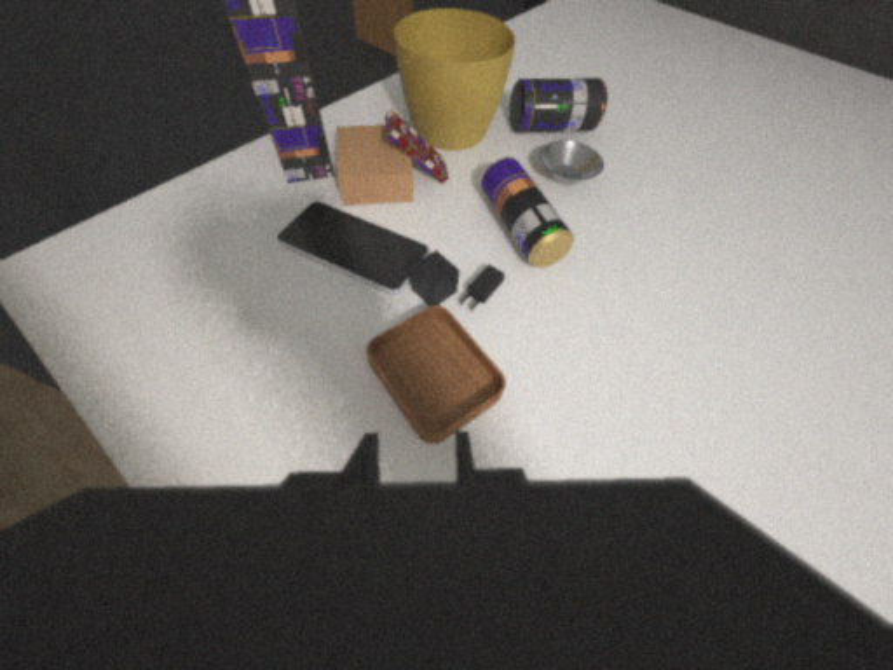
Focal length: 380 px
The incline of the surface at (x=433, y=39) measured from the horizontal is 84°.
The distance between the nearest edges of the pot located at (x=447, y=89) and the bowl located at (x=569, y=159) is 8.1cm.
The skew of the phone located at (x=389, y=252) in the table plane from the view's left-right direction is 27°.
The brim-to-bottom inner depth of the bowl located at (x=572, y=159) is 2.1cm.
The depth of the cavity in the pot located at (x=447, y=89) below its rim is 11.4cm.
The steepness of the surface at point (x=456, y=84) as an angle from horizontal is 86°.
